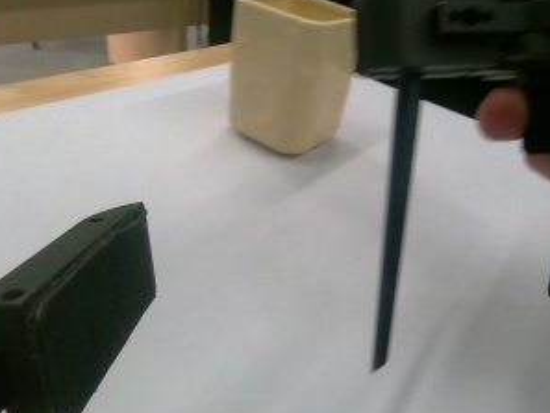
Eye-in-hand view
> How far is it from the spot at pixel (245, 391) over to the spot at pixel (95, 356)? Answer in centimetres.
roughly 12.2 cm
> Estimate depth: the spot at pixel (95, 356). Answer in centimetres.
The camera is 7.3 cm from the spot at pixel (95, 356).
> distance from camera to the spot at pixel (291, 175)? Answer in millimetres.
Somewhere near 325 mm.
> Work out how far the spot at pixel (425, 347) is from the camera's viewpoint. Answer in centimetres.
20.9 cm, roughly.
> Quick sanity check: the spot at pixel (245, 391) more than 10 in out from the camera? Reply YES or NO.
NO.
